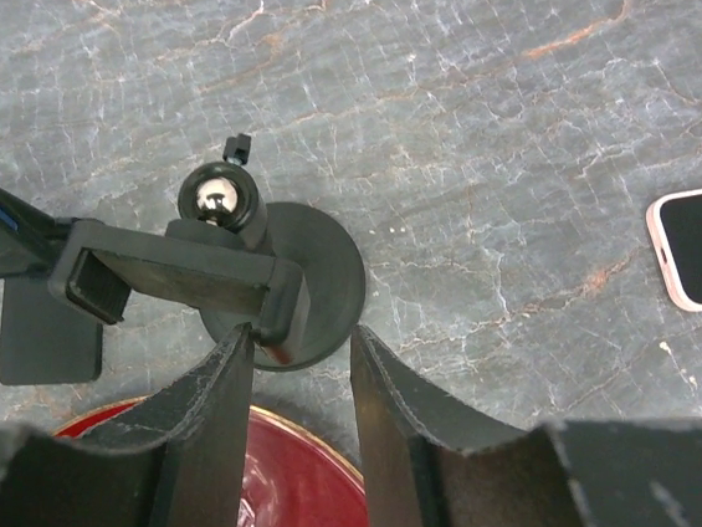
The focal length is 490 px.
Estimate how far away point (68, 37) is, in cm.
38.3
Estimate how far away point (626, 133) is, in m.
0.33
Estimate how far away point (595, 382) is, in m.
0.30
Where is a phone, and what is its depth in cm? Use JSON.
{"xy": [679, 214], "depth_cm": 30.6}
